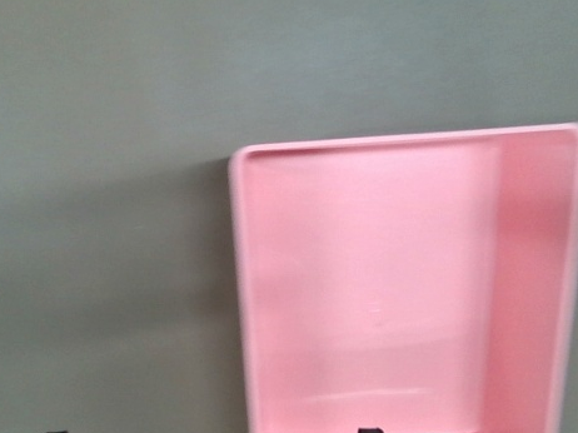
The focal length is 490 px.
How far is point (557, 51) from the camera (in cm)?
39.3
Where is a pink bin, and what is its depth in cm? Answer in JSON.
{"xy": [409, 262], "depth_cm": 44.3}
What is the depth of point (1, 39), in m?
0.391
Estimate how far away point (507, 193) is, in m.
0.411
